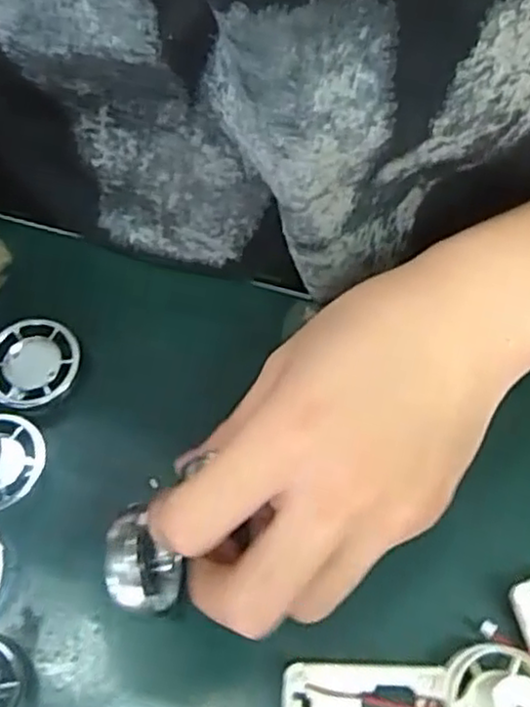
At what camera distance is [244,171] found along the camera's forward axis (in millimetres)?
273

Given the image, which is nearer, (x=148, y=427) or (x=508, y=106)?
(x=508, y=106)

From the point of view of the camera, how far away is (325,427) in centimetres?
21.1

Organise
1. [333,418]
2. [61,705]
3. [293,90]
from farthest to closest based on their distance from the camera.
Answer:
[61,705] > [333,418] > [293,90]

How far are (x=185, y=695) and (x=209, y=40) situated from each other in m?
0.226

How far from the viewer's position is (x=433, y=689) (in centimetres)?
25.9

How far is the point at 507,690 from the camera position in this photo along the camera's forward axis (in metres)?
0.242

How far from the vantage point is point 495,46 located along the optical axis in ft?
0.655

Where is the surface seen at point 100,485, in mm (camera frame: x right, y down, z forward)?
(-66, 52, 286)

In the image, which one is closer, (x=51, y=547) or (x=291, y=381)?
(x=291, y=381)

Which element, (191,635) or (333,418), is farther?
(191,635)

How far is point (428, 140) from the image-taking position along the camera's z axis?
22.0cm

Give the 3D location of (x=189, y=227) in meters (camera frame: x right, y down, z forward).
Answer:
(-0.032, -0.055, 0.294)

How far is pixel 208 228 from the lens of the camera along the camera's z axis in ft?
0.960

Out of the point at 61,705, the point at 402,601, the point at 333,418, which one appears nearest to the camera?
the point at 333,418

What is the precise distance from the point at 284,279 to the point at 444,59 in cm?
13.1

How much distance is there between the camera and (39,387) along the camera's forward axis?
0.945 ft

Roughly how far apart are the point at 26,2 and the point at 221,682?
0.243 meters

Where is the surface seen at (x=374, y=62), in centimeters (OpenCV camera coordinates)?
(3.2, -8.6, 19.6)

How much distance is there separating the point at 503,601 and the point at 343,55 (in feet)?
0.677

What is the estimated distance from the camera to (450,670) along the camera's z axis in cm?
25.6

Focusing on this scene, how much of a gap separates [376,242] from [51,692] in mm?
203

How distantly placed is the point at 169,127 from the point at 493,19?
0.124 metres
